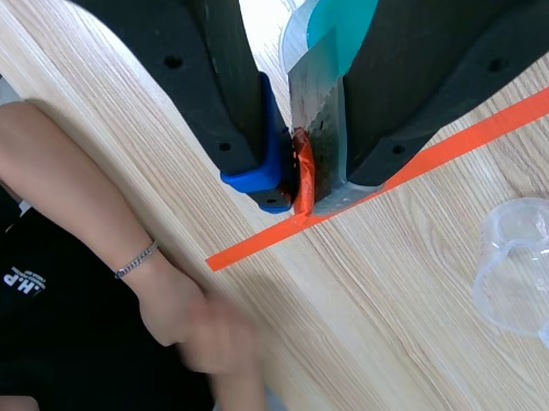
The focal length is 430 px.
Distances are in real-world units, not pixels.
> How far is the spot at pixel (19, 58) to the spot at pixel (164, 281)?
Approx. 30.5 cm
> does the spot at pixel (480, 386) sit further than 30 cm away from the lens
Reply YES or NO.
YES
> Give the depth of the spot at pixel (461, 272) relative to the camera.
Approx. 43.6 cm
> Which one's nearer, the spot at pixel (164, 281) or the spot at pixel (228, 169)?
The spot at pixel (228, 169)
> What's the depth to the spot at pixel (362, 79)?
Approx. 9.9 cm
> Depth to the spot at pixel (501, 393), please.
Approx. 49.1 cm
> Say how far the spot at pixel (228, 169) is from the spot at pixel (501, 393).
Approx. 52.5 cm
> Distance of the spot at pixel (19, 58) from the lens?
Approx. 46.7 cm
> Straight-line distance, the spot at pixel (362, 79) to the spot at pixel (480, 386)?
Approx. 51.0 cm
